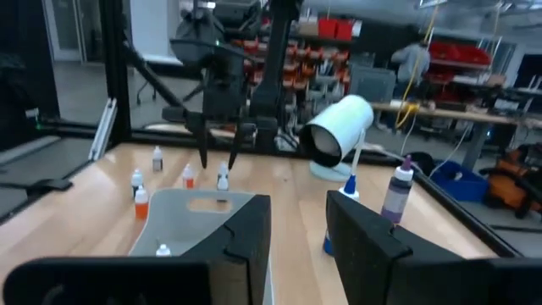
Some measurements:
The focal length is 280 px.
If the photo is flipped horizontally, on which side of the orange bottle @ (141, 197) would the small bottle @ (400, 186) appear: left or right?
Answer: left
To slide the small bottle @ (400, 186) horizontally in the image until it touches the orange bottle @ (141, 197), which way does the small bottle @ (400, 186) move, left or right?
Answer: left
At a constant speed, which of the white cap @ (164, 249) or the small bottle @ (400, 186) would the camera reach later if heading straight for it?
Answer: the small bottle
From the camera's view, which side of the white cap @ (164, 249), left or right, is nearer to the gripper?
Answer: right
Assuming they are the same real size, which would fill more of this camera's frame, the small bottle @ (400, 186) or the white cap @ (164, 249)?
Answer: the white cap
